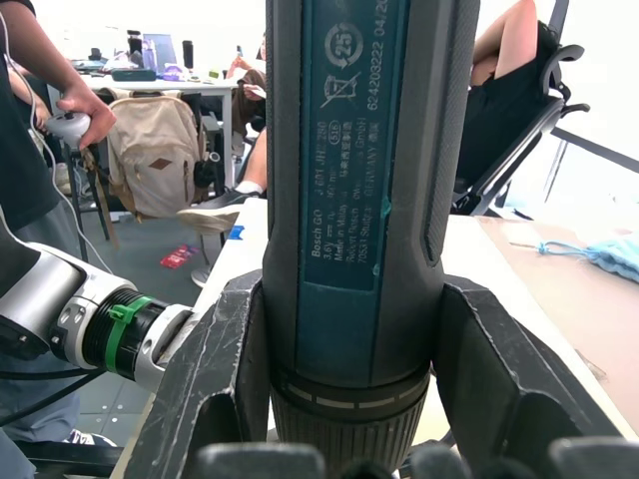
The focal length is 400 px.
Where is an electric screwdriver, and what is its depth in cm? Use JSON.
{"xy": [364, 127], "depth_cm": 6.1}
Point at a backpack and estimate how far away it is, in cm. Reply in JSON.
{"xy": [156, 145], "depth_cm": 118.1}
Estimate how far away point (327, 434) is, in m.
0.082
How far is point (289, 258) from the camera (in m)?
0.071
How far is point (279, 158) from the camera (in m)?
0.067
